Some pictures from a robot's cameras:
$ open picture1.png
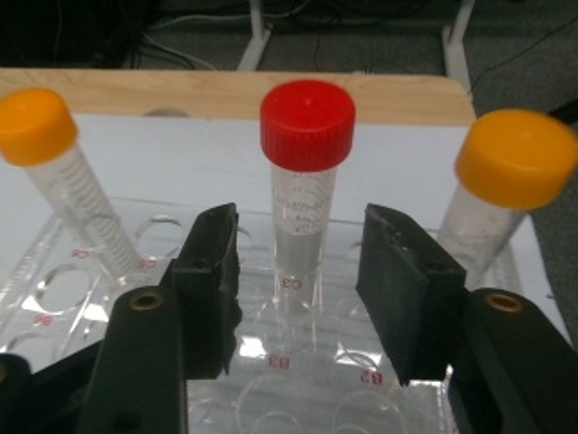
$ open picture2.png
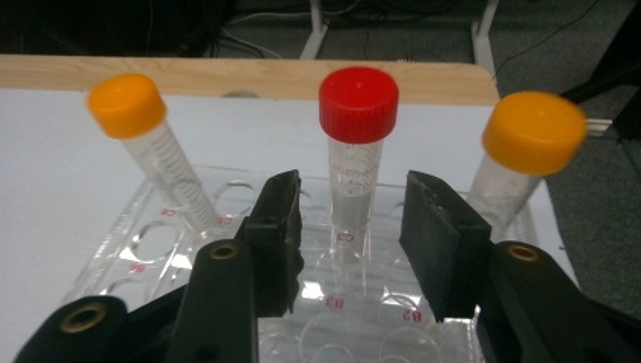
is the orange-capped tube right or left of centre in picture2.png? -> right
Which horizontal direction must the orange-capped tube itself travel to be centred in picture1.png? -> left
